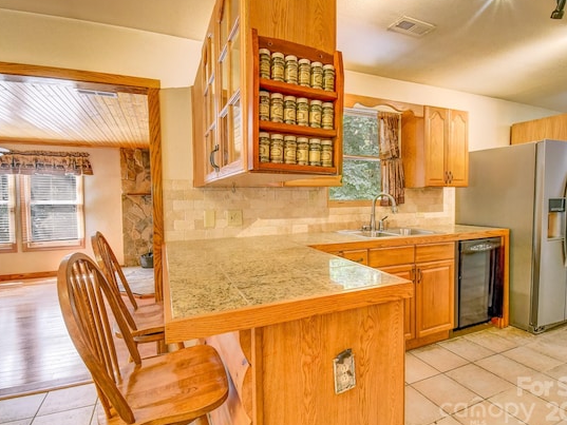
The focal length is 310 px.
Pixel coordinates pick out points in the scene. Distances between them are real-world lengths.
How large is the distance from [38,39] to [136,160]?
4.52m

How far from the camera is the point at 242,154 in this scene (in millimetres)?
1179

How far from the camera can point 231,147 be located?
1.35m

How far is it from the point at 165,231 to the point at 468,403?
7.52 ft

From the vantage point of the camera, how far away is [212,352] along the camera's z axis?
1.30m

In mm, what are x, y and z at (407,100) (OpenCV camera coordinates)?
(1315, -1190, 3282)

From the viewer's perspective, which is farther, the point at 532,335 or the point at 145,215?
the point at 145,215

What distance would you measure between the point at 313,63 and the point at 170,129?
57.2 inches

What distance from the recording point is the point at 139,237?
6.34 meters

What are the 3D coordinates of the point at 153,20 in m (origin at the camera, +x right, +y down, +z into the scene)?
(-0.87, -1.29, 2.11)

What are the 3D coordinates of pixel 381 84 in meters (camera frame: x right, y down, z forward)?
(1.00, -1.30, 3.14)

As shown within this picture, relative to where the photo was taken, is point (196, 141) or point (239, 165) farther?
point (196, 141)

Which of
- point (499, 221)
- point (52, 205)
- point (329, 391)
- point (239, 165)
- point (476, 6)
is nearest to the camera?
point (329, 391)

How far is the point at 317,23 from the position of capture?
133cm

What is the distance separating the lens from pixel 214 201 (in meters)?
2.45

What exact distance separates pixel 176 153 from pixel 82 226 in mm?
4876

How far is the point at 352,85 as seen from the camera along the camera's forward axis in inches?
118

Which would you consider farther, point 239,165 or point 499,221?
point 499,221

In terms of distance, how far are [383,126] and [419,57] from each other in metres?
0.65

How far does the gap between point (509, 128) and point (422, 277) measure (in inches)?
110

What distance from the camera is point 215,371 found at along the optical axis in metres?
1.16

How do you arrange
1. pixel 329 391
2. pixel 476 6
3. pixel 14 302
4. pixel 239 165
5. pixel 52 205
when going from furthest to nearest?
pixel 52 205 > pixel 14 302 > pixel 476 6 > pixel 239 165 > pixel 329 391

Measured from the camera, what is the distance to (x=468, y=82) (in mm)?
3302
